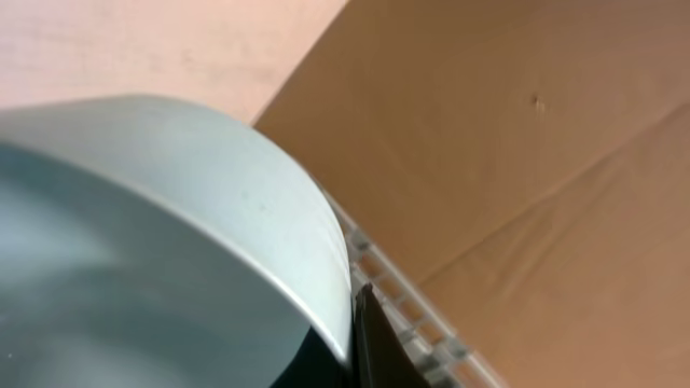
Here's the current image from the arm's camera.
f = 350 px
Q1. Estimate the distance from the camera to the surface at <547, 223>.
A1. 19.6 in, roughly.

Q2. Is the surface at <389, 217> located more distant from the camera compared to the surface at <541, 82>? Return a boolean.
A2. True

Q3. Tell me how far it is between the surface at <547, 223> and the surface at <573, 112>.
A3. 6.2 in

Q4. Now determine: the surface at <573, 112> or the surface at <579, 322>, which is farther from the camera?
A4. The farther one is the surface at <579, 322>.

